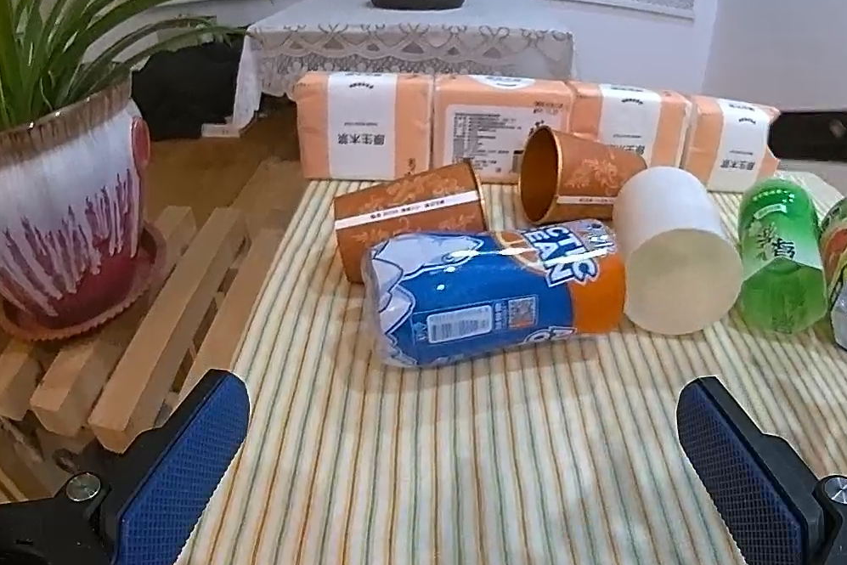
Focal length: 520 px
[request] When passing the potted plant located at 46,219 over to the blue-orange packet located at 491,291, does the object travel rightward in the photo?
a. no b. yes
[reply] b
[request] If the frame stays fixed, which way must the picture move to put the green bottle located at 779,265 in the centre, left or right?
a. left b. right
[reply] a
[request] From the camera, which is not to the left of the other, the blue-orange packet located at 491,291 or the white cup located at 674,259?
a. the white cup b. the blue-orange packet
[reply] a
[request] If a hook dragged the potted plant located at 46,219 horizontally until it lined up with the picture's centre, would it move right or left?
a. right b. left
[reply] a
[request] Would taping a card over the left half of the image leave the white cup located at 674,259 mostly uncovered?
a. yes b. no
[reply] a
